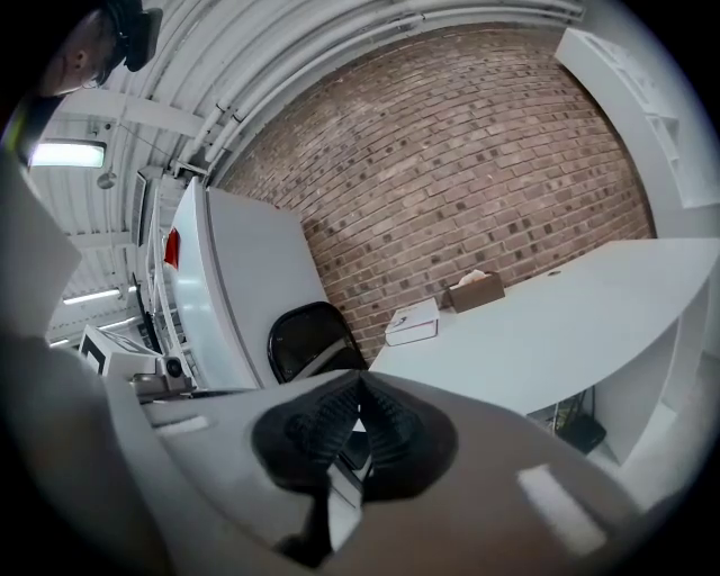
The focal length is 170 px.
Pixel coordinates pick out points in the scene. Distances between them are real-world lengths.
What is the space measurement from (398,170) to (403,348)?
794mm

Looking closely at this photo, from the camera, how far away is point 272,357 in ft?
1.517

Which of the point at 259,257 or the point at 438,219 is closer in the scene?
the point at 259,257

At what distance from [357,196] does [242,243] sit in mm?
590

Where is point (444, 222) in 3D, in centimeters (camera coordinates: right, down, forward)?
(37.4, -29.6, 69.1)

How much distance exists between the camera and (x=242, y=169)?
113.6 centimetres

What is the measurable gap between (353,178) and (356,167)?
2.61 inches

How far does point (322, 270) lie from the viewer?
958 millimetres

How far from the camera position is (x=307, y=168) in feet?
2.954

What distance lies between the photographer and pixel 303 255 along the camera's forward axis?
2.698 feet

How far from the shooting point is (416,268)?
30.31 inches

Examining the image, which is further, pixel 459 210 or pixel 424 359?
pixel 459 210

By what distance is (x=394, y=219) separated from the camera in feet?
2.535

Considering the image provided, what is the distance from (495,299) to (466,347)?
313 mm

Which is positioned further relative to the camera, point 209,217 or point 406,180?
point 406,180

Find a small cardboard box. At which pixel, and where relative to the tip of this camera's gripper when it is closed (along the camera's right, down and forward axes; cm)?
(478,291), offset (44.9, -3.9, 46.2)

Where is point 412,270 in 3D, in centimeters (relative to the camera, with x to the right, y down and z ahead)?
(23.9, -8.3, 77.9)

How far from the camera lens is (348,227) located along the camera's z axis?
33.98 inches

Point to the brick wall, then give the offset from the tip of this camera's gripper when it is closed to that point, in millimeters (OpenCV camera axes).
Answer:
(450,170), offset (417, -594, 533)
